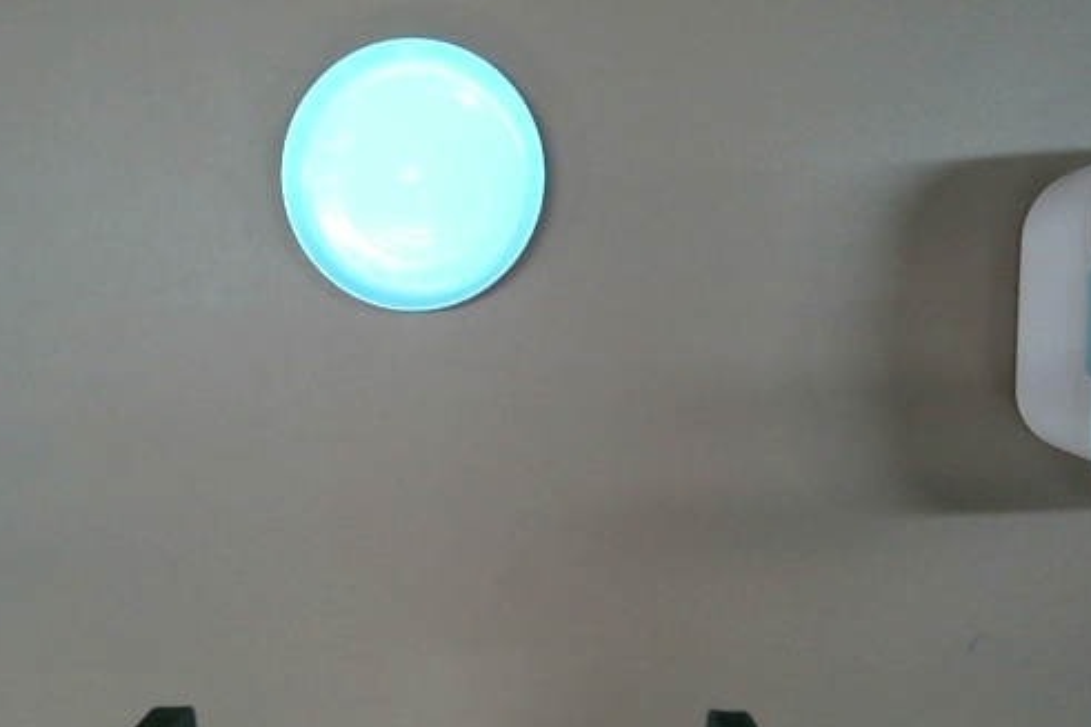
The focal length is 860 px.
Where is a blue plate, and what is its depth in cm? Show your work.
Position in the image: (412, 163)
Edge pixels: (413, 38), (413, 310)
Apparent span = 310 - 38 = 272 px
Actual span ~ 18.5 cm
Distance = focal length * actual span / apparent span = 860 * 18.5 / 272 = 58.5 cm
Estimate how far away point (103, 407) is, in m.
0.653
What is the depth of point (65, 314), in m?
0.643
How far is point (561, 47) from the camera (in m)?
0.601
